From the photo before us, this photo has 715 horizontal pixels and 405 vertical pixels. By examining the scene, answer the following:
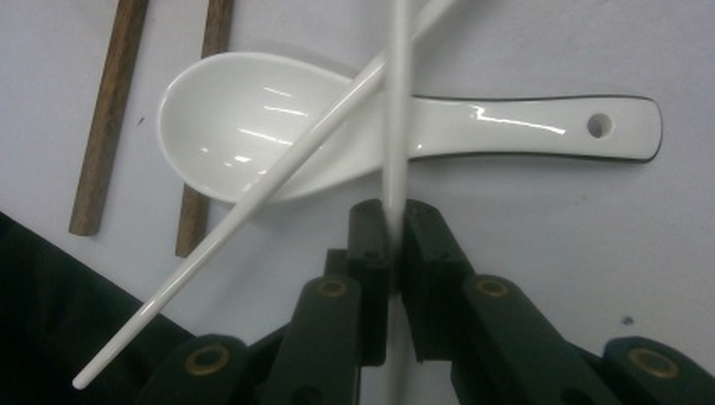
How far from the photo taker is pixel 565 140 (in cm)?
9.2

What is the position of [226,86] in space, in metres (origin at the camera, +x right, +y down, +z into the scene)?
(-0.036, -0.033, 0.103)

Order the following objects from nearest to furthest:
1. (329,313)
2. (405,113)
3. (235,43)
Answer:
(329,313), (405,113), (235,43)

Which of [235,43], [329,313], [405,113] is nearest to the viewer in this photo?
[329,313]

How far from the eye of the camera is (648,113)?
0.298 ft

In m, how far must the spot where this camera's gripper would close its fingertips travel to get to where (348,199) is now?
0.015

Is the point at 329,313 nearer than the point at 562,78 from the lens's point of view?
Yes

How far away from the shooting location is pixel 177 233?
4.73 inches

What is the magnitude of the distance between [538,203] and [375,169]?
48mm

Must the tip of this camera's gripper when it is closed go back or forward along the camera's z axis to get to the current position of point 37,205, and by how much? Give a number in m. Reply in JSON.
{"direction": "forward", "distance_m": 0.021}

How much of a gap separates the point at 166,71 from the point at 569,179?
0.131 m

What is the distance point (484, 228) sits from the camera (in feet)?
0.353

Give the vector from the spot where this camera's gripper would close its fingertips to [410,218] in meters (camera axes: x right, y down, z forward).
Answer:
(0.004, -0.005, -0.026)

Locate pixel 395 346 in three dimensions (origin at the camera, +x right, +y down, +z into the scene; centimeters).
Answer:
(1.0, 3.8, 9.7)

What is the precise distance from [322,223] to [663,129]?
0.326ft

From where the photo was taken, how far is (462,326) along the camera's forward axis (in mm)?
68

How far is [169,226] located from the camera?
0.125m

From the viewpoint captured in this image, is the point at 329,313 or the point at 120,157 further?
the point at 120,157

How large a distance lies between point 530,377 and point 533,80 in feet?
0.277

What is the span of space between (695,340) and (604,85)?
0.244ft

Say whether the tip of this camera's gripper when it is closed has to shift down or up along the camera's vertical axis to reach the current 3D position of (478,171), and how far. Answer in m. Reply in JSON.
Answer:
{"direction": "up", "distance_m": 0.018}

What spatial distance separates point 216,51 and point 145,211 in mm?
60

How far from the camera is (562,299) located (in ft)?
0.345

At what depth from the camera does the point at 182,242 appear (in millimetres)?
119

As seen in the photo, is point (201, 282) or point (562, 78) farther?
point (201, 282)

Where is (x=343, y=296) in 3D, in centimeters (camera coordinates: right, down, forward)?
(-0.2, 1.7, 6.7)

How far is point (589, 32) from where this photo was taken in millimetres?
101
